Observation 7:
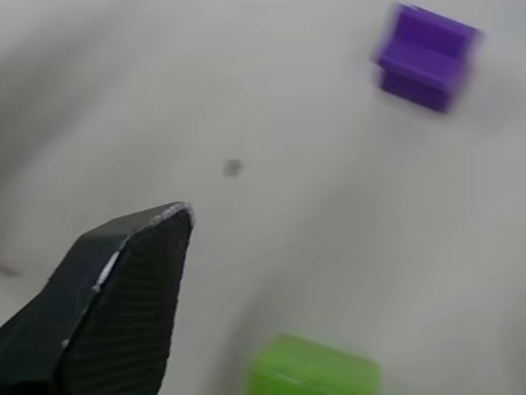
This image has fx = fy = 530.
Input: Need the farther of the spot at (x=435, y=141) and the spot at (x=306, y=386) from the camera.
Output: spot at (x=435, y=141)
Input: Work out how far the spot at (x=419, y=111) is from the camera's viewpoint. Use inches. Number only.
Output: 7.7
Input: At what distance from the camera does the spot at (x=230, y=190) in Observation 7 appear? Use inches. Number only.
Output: 7.2
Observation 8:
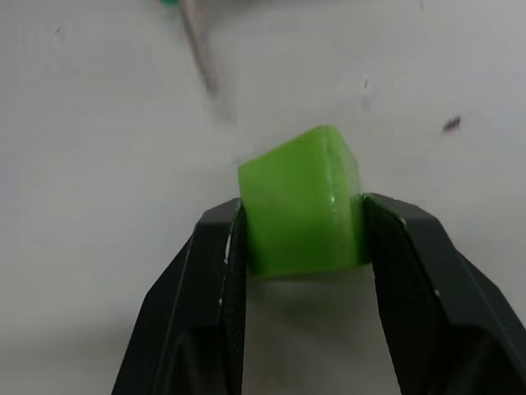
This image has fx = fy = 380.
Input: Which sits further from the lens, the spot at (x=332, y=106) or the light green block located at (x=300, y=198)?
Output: spot at (x=332, y=106)
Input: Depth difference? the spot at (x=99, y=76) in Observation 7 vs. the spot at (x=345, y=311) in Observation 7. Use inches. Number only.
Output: 2.6
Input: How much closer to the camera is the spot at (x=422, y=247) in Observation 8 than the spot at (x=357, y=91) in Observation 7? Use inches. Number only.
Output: 5.4
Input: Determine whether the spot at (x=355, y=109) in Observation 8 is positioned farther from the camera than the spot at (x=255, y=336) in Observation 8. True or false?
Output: true
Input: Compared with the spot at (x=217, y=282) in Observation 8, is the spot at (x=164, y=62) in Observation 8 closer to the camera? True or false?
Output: false
